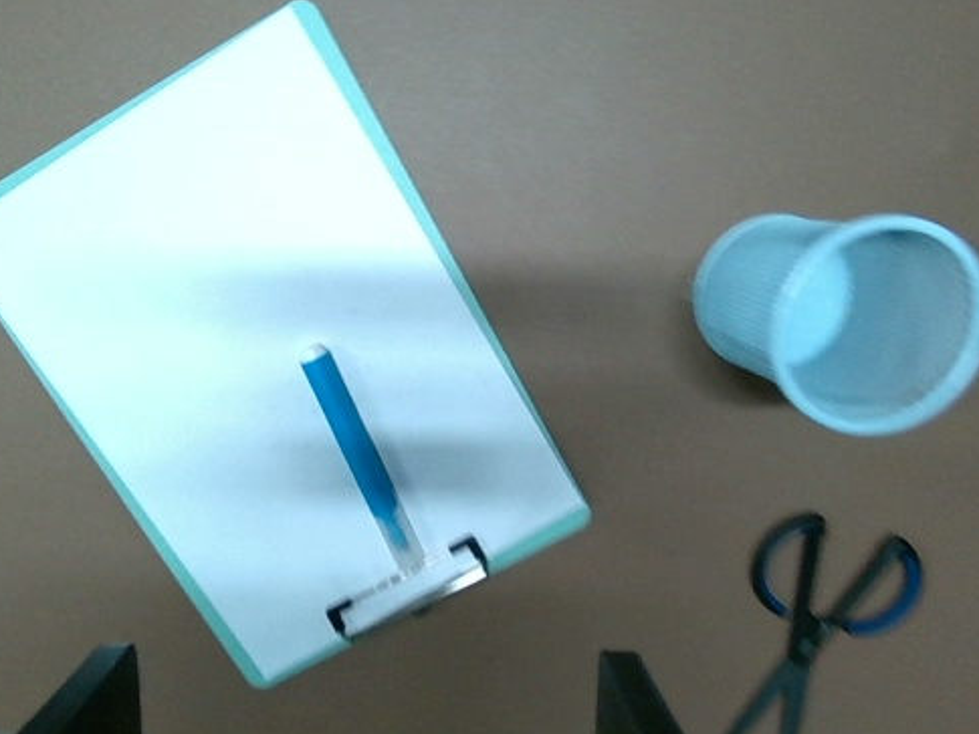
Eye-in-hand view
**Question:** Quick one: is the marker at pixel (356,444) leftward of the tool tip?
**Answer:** Yes

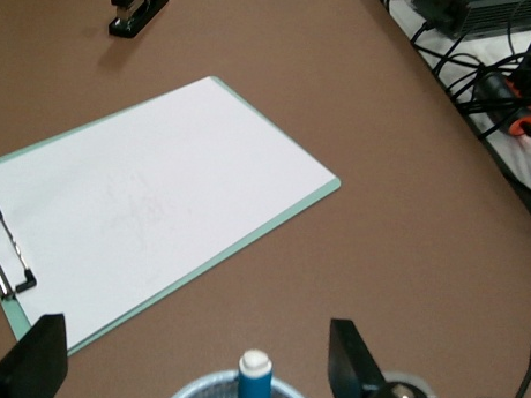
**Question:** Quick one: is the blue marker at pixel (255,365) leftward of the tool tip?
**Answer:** No

